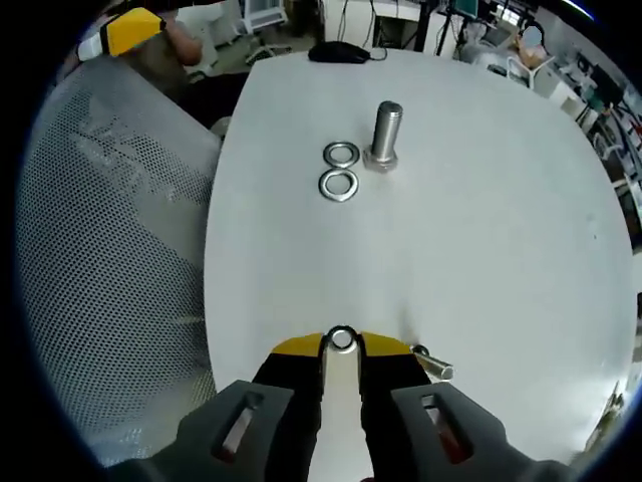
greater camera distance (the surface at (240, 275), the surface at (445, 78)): The surface at (445, 78)
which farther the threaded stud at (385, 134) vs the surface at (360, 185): The surface at (360, 185)
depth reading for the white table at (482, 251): 16.3 centimetres
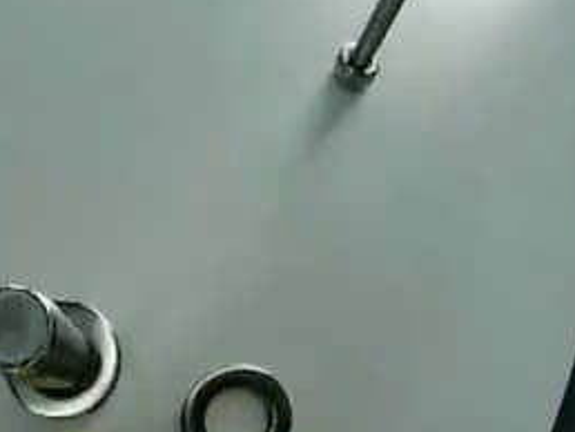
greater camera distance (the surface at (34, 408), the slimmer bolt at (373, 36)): The slimmer bolt at (373, 36)
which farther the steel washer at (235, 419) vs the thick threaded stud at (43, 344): The steel washer
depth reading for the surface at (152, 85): 18.8 centimetres
